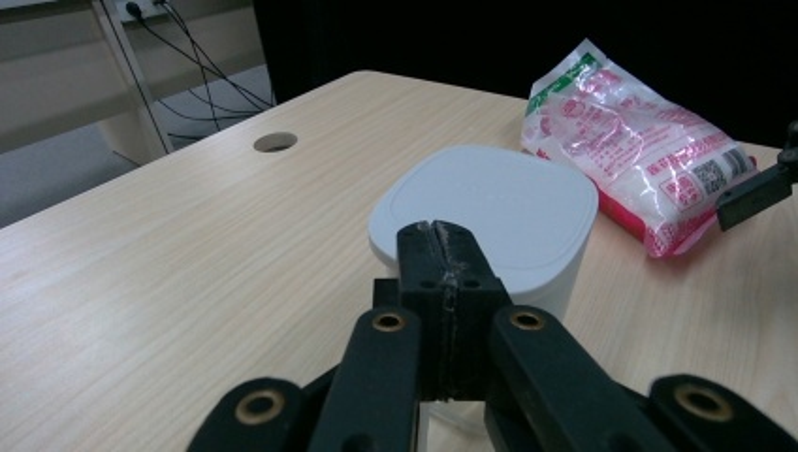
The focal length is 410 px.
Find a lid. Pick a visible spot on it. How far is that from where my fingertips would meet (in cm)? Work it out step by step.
Where the fingertips would meet: pixel (434, 253), depth ≈ 11.4 cm
Lid: pixel (522, 200), depth ≈ 14.8 cm
Ahead = object depth - fingertip depth = 14.8 - 11.4 = 3.4 cm
Right of the fingertips ≈ 3.5 cm
Down from the fingertips ≈ -1.7 cm
Distance = sqrt(ahead^2 + right^2 + down^2) = sqrt(3.4^2 + 3.5^2 + (-1.7)^2) = 5.2 cm
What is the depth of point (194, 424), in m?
0.209
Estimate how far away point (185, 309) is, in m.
0.271
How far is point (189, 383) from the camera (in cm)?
22.8
